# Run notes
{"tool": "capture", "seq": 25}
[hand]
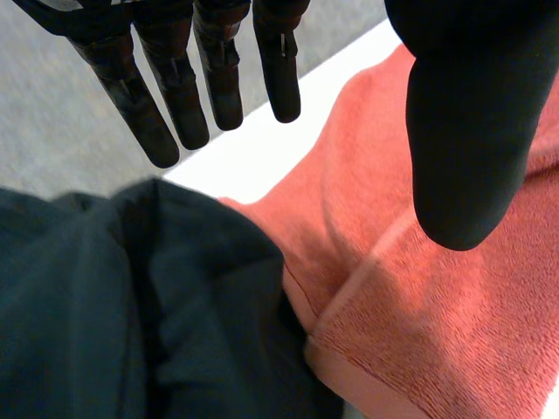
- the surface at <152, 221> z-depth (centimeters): 20.3
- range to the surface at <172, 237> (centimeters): 20.2
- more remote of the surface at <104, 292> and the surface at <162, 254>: surface at <162, 254>
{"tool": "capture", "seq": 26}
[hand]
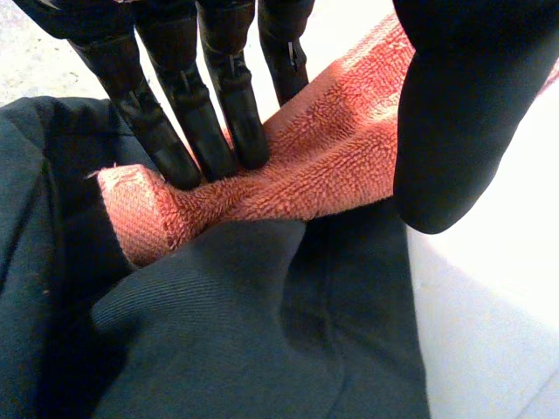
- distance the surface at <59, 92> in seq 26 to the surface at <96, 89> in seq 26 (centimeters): 4.8
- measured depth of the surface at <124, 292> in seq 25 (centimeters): 15.3
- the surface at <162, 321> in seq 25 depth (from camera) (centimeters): 16.4
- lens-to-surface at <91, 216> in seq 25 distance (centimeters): 17.4
